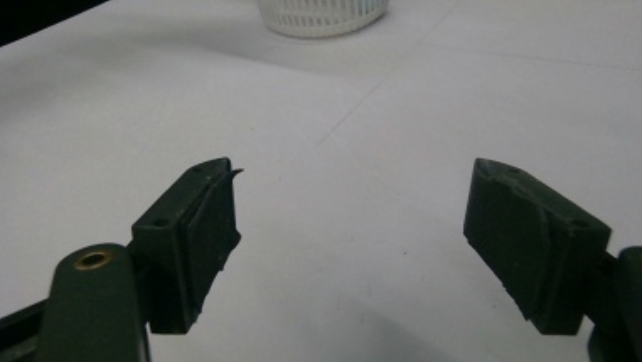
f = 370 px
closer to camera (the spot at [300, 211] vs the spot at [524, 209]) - The spot at [524, 209]
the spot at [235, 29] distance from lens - 14 inches
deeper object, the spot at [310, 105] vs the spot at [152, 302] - The spot at [310, 105]
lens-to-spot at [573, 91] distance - 8 inches
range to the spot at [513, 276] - 3 inches
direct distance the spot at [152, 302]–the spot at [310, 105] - 7 inches
